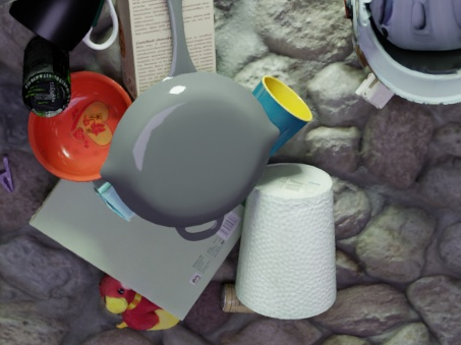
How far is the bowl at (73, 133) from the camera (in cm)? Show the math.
Endpoints: (97, 72), (52, 174)
Actual size ≈ 13.2 cm
Apparent size = √((97 − 52)² + (174 − 72)²) = 111 px
Focal length ≈ 930 px
Distance = focal length × actual size / apparent size = 930 × 13.2 / 111 = 110.6 cm
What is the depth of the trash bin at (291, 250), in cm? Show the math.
Endpoints: (285, 162), (285, 320)
Actual size ≈ 20.1 cm
Apparent size = 320 − 162 = 158 px
Distance = focal length × actual size / apparent size = 930 × 20.1 / 158 = 118.3 cm
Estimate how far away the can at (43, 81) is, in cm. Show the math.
Endpoints: (48, 40), (44, 116)
Actual size ≈ 8.5 cm
Apparent size = √((48 − 44)² + (116 − 40)²) = 76 px
Distance = focal length × actual size / apparent size = 930 × 8.5 / 76 = 104.0 cm
